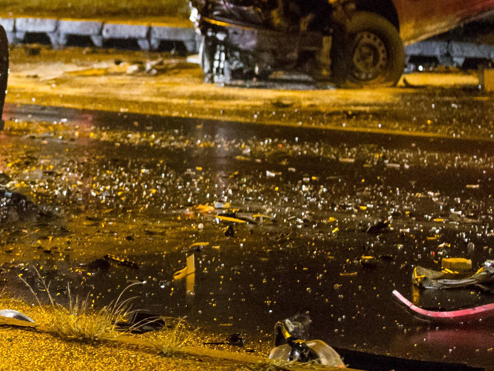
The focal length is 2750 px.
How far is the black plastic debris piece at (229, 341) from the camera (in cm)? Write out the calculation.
Endpoints: (203, 342), (244, 345)
Actual size ≈ 15.4 cm
Apparent size = √((244 - 203)² + (345 - 342)²) = 41 px
Distance = focal length · actual size / apparent size = 2750 · 15.4 / 41 = 1032.9 cm
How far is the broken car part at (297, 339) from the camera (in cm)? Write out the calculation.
Endpoints: (268, 355), (344, 363)
Actual size ≈ 27.5 cm
Apparent size = √((344 - 268)² + (363 - 355)²) = 76 px
Distance = focal length · actual size / apparent size = 2750 · 27.5 / 76 = 995.1 cm
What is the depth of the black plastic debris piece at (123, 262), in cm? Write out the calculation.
Endpoints: (103, 257), (139, 266)
Actual size ≈ 17.2 cm
Apparent size = √((139 - 103)² + (266 - 257)²) = 37 px
Distance = focal length · actual size / apparent size = 2750 · 17.2 / 37 = 1278.4 cm
